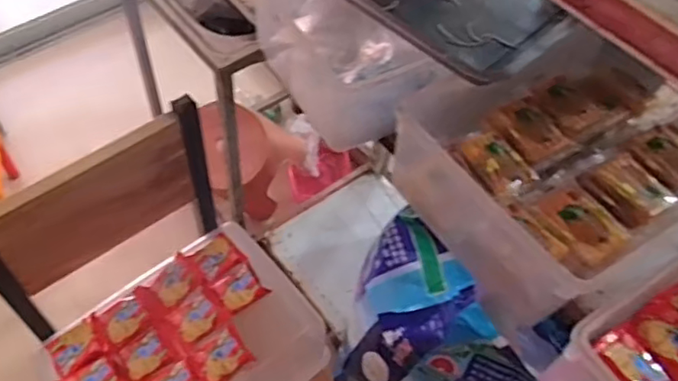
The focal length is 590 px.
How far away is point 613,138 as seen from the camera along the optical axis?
0.845 m

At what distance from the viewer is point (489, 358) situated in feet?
2.627

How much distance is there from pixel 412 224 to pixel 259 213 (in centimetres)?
75.9

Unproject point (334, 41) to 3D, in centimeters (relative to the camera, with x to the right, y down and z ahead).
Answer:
(-1.2, -22.9, 91.5)

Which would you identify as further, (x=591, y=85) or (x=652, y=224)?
(x=591, y=85)

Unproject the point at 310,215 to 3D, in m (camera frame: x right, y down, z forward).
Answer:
(-0.075, 0.061, 1.410)

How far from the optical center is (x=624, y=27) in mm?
524

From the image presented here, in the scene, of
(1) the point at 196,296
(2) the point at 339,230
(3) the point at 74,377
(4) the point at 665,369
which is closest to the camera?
(4) the point at 665,369

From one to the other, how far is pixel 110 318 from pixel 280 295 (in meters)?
0.284

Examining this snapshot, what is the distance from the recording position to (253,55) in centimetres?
93.6

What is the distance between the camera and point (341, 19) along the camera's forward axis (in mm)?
904

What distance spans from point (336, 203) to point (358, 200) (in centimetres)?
5.7

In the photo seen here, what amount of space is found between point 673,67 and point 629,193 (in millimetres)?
285

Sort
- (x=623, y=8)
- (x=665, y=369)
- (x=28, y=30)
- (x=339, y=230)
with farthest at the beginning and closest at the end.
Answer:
1. (x=28, y=30)
2. (x=339, y=230)
3. (x=665, y=369)
4. (x=623, y=8)

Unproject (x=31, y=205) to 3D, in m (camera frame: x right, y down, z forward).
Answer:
(-0.410, 0.020, 0.733)

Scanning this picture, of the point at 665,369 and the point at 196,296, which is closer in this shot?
the point at 665,369

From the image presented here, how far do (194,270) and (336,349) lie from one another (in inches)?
19.12

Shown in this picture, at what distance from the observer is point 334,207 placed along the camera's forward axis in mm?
1427

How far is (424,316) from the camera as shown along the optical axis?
84.5 cm

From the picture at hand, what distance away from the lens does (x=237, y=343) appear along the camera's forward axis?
866 mm

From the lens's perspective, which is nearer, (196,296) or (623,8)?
(623,8)

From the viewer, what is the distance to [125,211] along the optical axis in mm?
862

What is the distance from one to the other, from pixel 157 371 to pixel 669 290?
2.226 feet
